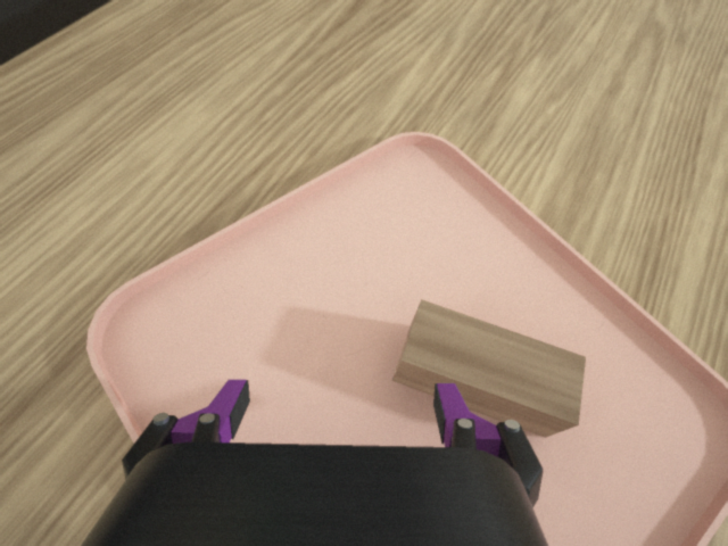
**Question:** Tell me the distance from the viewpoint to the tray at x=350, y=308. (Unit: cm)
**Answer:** Around 23.2 centimeters.

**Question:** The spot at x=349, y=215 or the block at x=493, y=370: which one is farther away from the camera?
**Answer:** The spot at x=349, y=215.

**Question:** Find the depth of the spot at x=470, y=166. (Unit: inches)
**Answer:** Around 10.9 inches.

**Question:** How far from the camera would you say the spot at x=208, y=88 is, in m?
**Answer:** Around 0.308 meters.

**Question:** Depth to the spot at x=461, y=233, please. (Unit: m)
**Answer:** Around 0.260 meters.

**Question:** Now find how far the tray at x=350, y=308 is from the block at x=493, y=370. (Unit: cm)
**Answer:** Around 7.9 centimeters.

